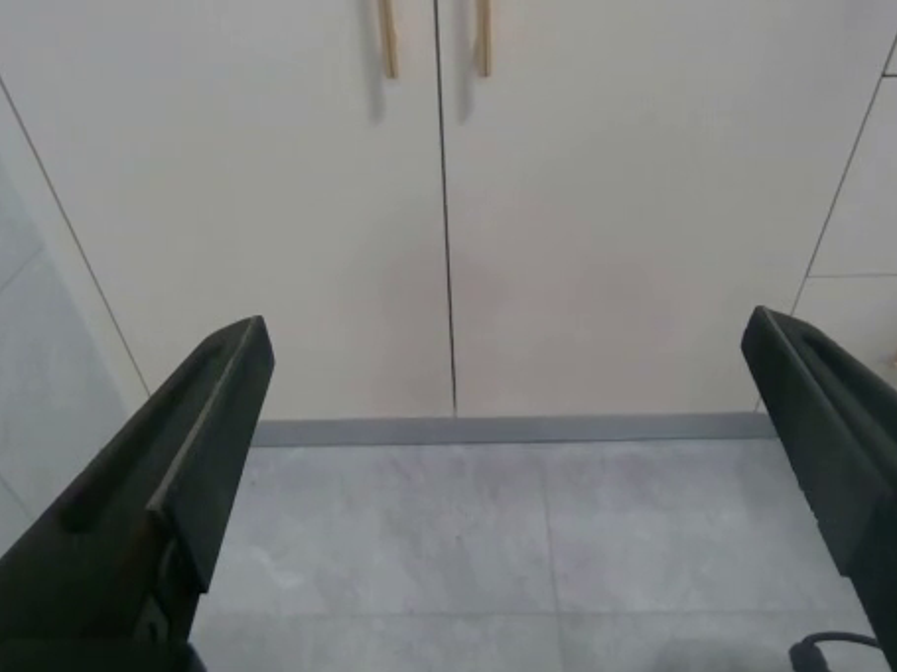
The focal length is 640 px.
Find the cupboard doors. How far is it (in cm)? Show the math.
Location: (623, 198)
Opposite edges: (448, 207), (830, 207)
Size in the image = 830 - 448 = 382 px
Physical size ≈ 41.9 cm
Distance from the camera = focal length · physical size / size in the image = 640 · 41.9 / 382 = 70.2 cm
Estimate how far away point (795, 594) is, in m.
0.827
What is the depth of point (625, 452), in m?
1.003
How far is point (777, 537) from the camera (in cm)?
88.5
